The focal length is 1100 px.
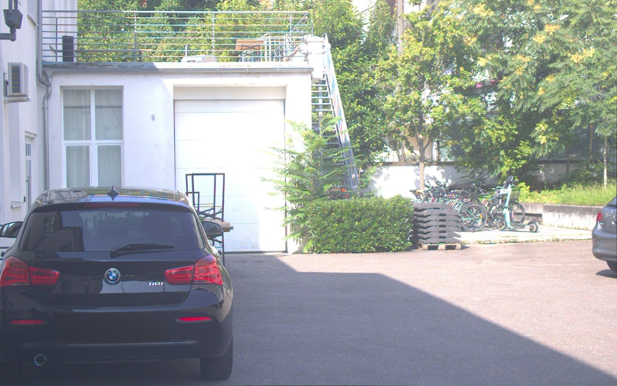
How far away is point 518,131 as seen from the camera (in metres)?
31.1

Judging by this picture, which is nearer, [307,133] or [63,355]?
[63,355]

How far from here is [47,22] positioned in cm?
2272

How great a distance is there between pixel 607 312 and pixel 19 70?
11843 mm

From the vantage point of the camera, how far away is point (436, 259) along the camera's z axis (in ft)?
66.9

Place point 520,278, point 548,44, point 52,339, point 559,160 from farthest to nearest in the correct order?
point 559,160
point 548,44
point 520,278
point 52,339

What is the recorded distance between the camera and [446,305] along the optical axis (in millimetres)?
13009

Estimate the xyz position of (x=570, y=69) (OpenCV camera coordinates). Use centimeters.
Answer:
(793, -355, 3305)

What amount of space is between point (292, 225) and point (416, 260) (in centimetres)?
445

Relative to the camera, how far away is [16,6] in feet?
60.9

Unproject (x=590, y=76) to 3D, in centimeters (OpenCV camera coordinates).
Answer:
(761, -300, 2948)

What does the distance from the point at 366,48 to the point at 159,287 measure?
2811cm

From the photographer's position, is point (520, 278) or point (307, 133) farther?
point (307, 133)

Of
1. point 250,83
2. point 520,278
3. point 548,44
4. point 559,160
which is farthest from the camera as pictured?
point 559,160

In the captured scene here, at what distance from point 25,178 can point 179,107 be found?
452cm

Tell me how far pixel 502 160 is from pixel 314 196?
1002 centimetres

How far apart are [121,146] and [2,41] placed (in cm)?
700

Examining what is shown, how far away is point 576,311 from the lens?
40.7ft

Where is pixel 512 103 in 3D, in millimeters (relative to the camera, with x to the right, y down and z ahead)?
(6036, -2507, 32317)

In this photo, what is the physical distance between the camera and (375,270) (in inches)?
706

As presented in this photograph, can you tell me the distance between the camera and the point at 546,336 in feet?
34.4

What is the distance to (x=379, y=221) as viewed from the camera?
21827mm

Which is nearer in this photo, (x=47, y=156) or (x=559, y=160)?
(x=47, y=156)
